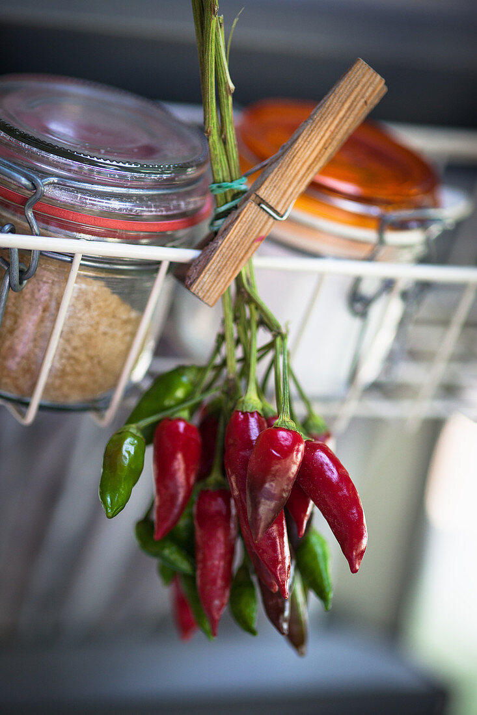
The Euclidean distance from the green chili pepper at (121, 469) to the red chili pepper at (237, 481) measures 3.4 cm.
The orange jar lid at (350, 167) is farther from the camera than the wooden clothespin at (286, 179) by 7.8 cm.
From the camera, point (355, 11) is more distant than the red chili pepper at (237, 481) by 15.1 cm.
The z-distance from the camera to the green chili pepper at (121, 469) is 27.3 cm.
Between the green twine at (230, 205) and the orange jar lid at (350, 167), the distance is 8.3 cm.
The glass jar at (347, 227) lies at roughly 32.0 cm from the camera.
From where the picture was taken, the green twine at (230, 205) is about 27.4 cm away.
